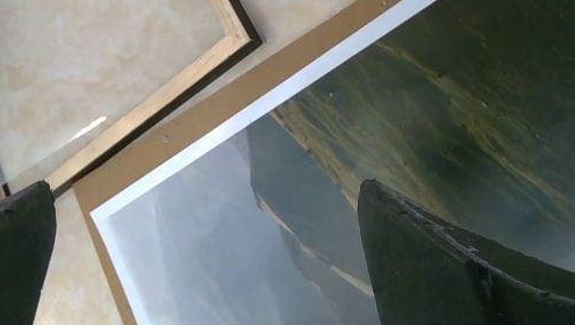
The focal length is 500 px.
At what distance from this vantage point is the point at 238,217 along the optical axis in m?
0.376

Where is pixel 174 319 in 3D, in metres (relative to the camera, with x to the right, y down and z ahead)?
(-0.092, 0.127, 0.406)

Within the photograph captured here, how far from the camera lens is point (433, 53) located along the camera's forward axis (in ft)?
1.029

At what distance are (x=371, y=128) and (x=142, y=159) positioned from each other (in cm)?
18.9

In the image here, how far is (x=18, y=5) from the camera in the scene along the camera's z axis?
464 mm

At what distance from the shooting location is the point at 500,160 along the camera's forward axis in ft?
1.003

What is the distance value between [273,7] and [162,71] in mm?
109

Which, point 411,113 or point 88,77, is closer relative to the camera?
point 411,113

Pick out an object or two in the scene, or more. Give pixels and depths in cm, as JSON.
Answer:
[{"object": "brown board", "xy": [215, 114], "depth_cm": 37.7}]

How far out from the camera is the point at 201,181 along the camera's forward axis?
387mm

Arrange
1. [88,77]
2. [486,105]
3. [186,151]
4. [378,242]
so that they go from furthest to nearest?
1. [88,77]
2. [186,151]
3. [486,105]
4. [378,242]

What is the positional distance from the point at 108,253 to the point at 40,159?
4.84 inches

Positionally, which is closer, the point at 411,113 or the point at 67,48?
the point at 411,113

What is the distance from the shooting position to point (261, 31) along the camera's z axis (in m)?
0.362

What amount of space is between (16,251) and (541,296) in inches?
4.11

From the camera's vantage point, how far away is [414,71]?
1.046ft

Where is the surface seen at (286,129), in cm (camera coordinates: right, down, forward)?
(-0.2, -2.4, 35.6)

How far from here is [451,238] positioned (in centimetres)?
10.6
